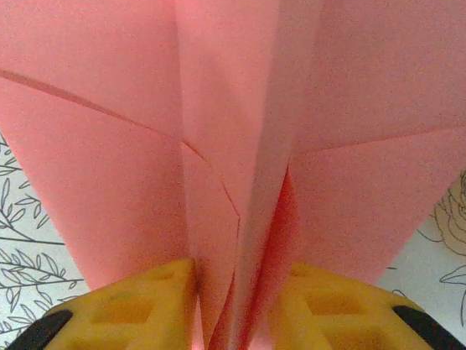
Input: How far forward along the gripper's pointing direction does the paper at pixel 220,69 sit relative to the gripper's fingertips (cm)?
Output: 1.6 cm
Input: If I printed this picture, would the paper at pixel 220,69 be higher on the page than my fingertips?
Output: yes
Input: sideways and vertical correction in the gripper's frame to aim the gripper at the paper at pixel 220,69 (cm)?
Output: left by 0.3 cm, up by 5.4 cm
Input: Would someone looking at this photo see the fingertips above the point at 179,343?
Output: yes
